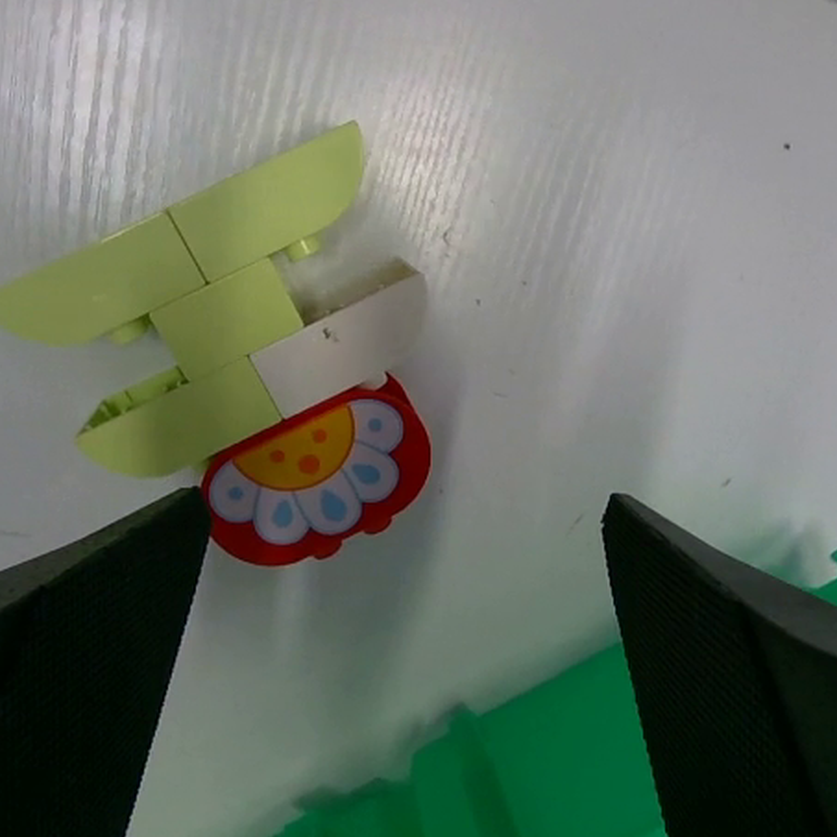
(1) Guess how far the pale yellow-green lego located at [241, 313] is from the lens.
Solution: 17.2 cm
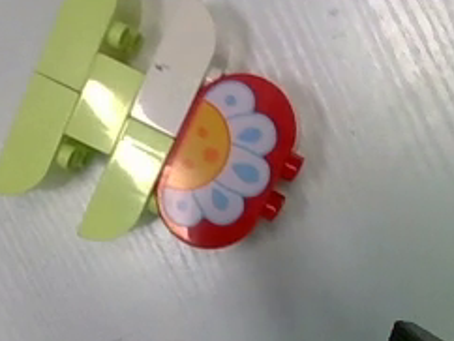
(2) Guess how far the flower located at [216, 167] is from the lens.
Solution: 25.6 cm
